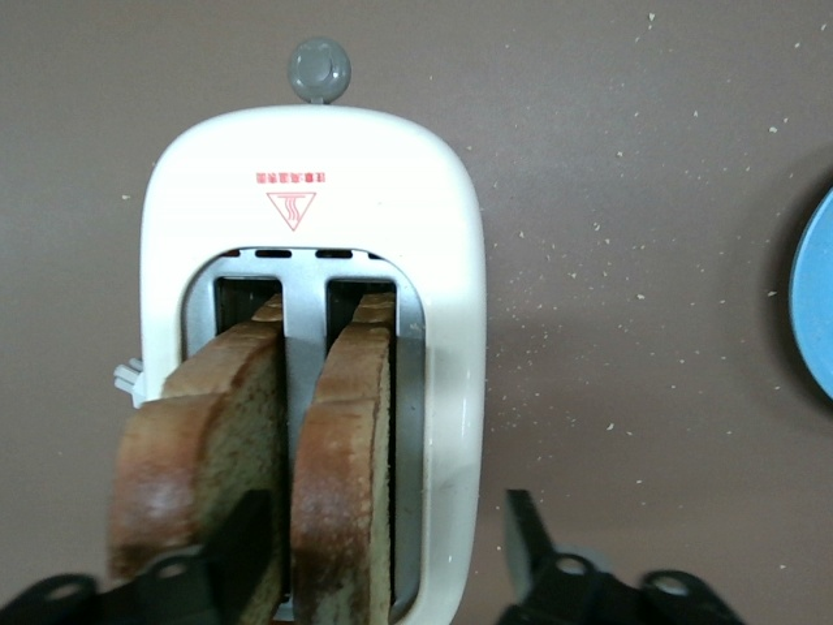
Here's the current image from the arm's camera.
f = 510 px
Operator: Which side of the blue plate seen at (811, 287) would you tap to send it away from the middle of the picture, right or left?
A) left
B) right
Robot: A
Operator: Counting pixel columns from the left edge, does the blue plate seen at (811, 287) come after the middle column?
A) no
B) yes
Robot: B
